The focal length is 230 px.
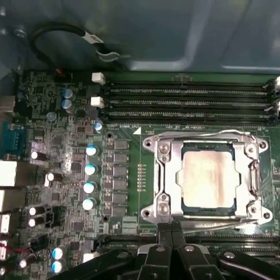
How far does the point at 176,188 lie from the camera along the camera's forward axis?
6.91 inches

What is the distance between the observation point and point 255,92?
0.19m

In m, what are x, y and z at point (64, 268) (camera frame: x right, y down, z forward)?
(-0.057, 0.098, 0.177)

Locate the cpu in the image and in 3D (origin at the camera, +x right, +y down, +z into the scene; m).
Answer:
[206,175], at (0.051, 0.028, 0.174)

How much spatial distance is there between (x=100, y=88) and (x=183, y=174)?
92 millimetres

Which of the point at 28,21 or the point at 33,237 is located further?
the point at 33,237

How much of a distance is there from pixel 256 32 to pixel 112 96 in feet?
0.37

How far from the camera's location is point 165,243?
125mm

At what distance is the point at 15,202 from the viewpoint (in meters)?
0.17

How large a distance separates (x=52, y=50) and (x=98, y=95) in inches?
1.79

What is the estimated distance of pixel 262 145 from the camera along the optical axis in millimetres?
184

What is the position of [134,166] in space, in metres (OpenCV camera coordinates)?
(-0.004, 0.021, 0.187)

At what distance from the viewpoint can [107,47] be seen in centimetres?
17.4

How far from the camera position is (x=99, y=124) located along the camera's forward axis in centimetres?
18.6

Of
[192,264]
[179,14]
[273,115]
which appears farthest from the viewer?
[273,115]

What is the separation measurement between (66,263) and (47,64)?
5.95 inches

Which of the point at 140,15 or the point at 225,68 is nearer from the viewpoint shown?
the point at 140,15

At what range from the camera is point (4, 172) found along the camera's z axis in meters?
0.16
